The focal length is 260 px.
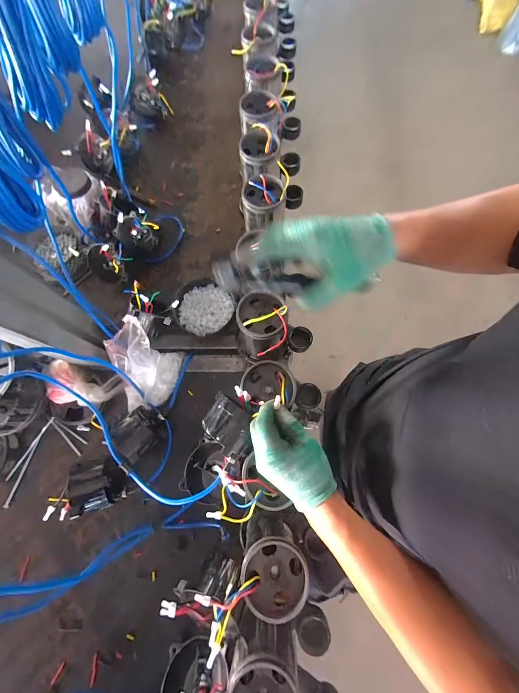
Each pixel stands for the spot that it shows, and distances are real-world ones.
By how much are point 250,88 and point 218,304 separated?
53.0 centimetres

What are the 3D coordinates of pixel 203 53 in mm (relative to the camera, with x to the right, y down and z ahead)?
(-210, -1101, 993)

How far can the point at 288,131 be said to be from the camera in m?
0.774

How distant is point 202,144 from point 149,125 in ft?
0.557

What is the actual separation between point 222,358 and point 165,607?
0.426 metres

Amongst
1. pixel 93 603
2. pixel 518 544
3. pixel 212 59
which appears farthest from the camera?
pixel 212 59

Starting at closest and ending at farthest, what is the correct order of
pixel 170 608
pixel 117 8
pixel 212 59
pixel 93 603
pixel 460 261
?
pixel 460 261, pixel 170 608, pixel 93 603, pixel 117 8, pixel 212 59

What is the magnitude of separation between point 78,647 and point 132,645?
0.308 ft

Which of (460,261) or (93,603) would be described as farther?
(93,603)

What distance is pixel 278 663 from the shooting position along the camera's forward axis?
13.13 inches

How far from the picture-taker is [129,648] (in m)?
0.491

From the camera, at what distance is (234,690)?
1.094 feet

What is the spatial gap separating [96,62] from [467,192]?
253.5 centimetres

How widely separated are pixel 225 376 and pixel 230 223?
1.446ft

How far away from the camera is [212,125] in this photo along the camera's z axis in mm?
877

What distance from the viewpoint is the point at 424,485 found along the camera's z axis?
0.282 m

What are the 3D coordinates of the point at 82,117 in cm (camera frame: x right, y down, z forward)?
(-54.0, -69.6, 80.2)

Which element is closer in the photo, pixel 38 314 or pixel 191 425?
pixel 38 314

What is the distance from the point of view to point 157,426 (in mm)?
535

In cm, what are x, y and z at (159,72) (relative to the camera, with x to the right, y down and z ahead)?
(-34.0, -93.0, 89.6)

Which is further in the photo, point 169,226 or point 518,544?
point 169,226

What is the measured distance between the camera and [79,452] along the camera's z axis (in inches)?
22.21

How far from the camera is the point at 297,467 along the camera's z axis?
31.8cm
